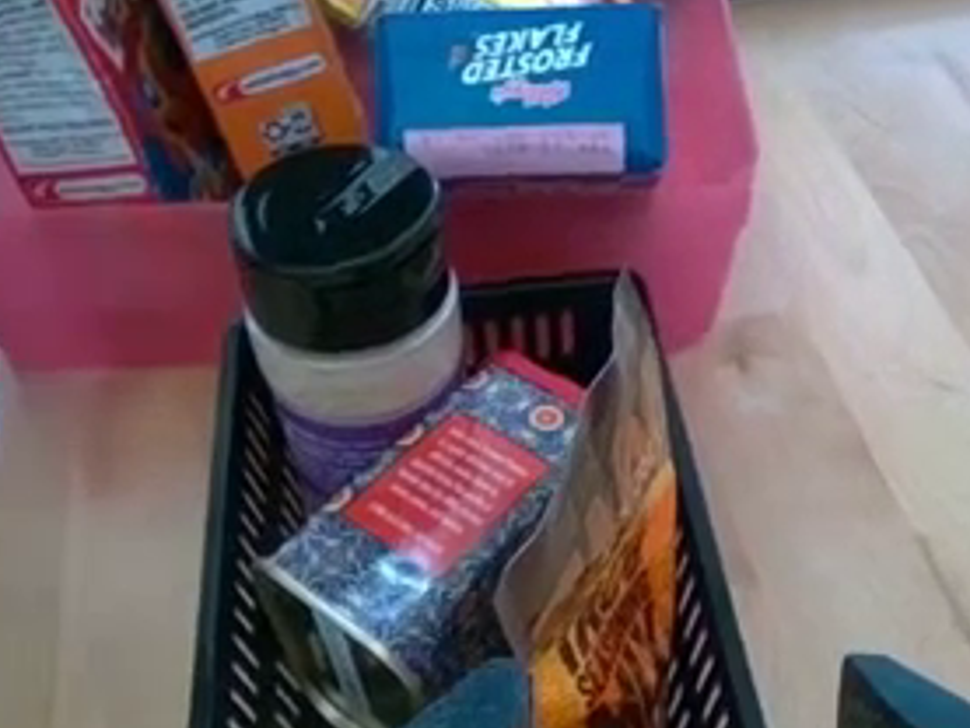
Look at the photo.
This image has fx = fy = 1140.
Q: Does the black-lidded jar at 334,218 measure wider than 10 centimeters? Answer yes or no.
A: No
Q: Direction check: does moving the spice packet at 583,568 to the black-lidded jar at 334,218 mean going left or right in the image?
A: left
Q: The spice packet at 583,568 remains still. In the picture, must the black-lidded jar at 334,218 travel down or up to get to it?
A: down
